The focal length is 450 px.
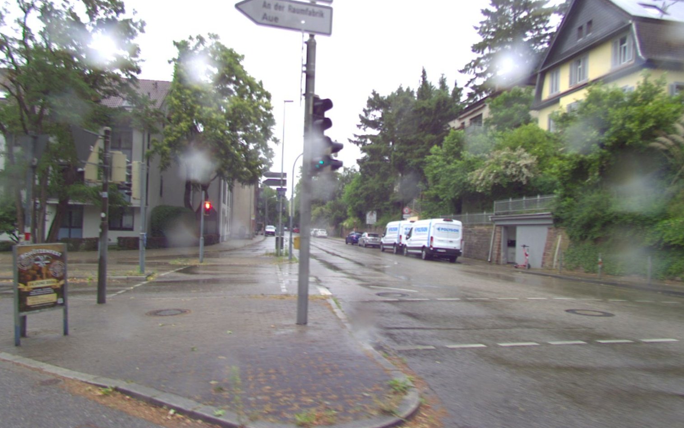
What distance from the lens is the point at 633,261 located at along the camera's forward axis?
1784cm

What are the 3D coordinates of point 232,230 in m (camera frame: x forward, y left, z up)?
(54.93, 13.56, -1.96)

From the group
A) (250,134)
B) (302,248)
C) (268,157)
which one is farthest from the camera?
(268,157)

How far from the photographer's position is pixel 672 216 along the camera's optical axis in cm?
1720

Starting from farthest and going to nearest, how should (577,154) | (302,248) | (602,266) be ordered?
(577,154) → (602,266) → (302,248)

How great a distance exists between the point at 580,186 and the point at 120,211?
1101 inches

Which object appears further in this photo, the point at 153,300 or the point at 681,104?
the point at 681,104

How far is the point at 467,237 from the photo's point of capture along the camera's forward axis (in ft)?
103

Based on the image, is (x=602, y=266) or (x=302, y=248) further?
(x=602, y=266)

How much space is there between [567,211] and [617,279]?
4087 millimetres

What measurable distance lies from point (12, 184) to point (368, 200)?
3894cm

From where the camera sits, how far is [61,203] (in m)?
25.9

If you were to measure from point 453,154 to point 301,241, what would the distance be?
30.0 m

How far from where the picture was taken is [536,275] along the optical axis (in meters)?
20.3

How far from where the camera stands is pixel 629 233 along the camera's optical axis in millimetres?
17948

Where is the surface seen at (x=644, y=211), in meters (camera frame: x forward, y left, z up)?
(17.20, -11.10, 0.09)

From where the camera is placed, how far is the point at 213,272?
1709cm

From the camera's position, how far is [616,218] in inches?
720

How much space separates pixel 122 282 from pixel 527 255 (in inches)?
769

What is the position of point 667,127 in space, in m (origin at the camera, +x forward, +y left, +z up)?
(19.82, -13.65, 3.54)

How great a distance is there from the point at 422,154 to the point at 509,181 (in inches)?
622

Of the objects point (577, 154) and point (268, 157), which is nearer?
point (577, 154)

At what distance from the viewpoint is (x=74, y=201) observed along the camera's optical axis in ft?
94.4
